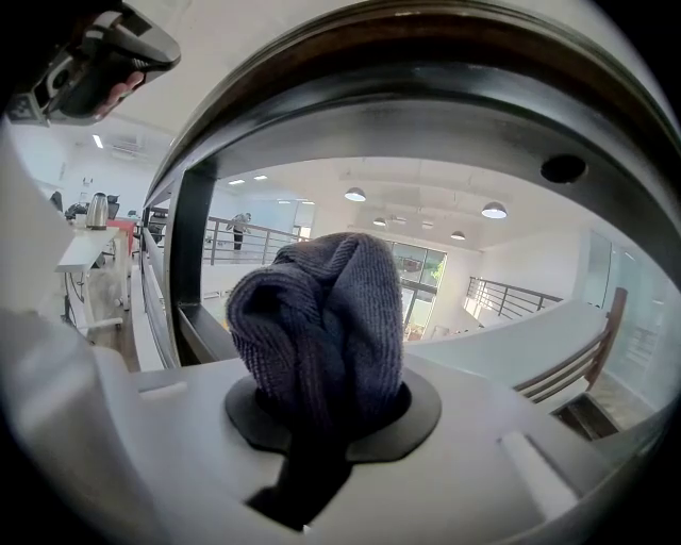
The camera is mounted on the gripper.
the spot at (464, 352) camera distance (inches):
35.8
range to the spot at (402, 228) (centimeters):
492.7
